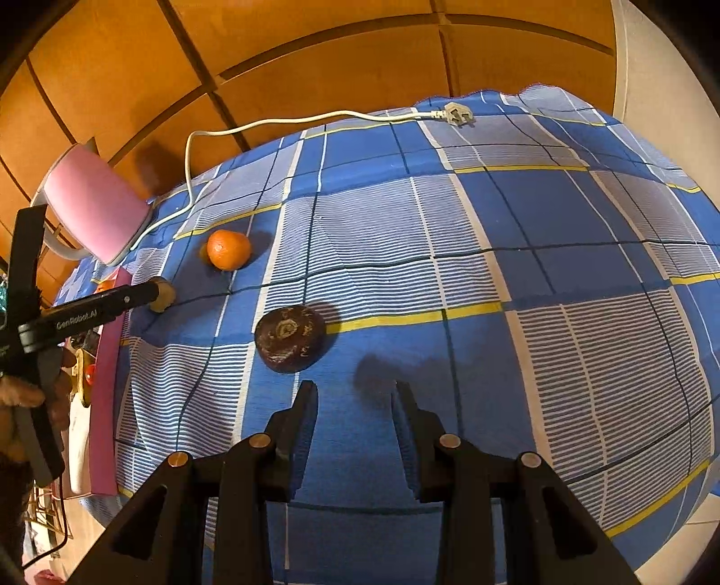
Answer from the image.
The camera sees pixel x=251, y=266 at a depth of 23.2 centimeters.
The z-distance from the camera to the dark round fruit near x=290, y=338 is 15.5 centimeters.
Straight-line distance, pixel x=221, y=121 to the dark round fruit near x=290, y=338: 45.6 centimeters.
